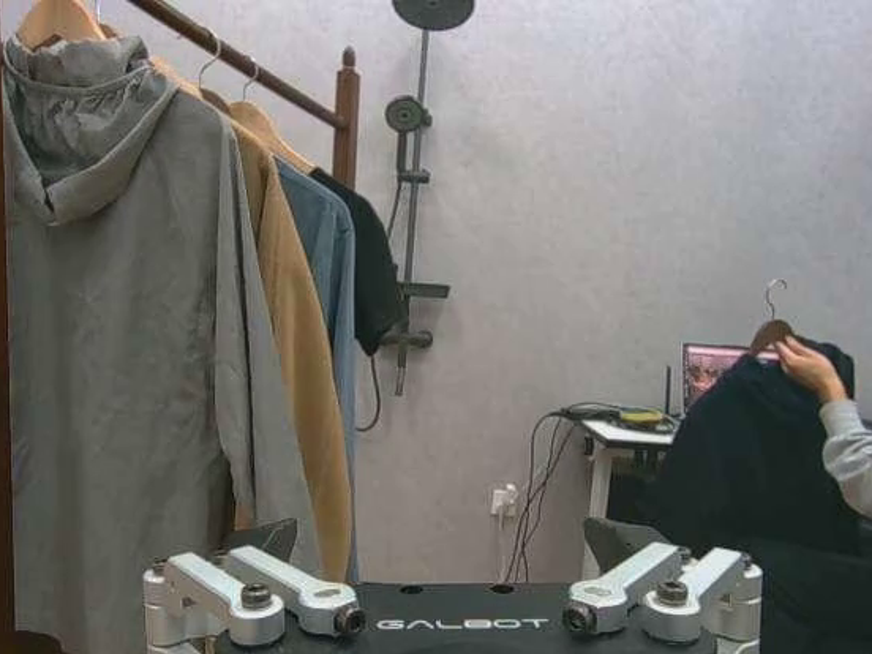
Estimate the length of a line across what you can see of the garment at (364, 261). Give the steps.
Physical size ≈ 23.6 cm
Edges: (343, 184), (385, 333)
Size in pixels = √((385 - 343)² + (333 - 184)²) = 155 px
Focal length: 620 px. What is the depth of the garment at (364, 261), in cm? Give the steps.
Distance from the camera = focal length · physical size / size in pixels = 620 · 23.6 / 155 = 94.4 cm
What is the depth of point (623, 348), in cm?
207.9
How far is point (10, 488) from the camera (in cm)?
60.4
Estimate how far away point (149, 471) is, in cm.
63.8
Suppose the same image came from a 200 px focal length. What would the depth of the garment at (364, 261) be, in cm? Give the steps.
Distance from the camera = focal length · physical size / size in pixels = 200 · 23.6 / 155 = 30.5 cm
